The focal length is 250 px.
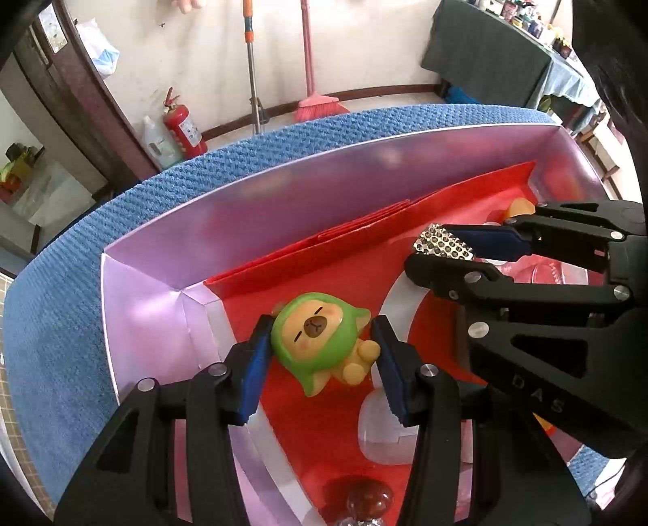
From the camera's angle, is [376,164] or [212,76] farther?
[212,76]

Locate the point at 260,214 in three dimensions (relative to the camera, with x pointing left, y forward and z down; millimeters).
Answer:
(25, 101, -18)

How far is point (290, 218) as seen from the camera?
0.362 ft

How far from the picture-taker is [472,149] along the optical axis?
0.108m

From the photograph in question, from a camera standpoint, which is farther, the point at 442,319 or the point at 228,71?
the point at 228,71

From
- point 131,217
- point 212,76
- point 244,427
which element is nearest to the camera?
point 244,427

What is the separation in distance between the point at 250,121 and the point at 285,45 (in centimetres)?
46.3

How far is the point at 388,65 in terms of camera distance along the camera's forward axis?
104.5 centimetres

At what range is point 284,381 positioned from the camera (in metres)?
0.121

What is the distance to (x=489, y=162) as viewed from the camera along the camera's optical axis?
0.410 ft

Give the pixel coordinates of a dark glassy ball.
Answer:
(369, 500)

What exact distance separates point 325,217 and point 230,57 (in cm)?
112.7

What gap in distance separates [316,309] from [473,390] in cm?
6.9

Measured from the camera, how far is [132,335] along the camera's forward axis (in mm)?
79

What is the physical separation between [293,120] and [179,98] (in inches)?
23.48

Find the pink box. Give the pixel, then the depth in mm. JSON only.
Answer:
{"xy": [259, 227], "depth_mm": 108}

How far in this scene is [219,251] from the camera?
11.2 cm

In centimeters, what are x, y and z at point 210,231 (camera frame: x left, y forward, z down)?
(4.7, 9.8, -1.1)

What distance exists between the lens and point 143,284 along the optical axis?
100mm
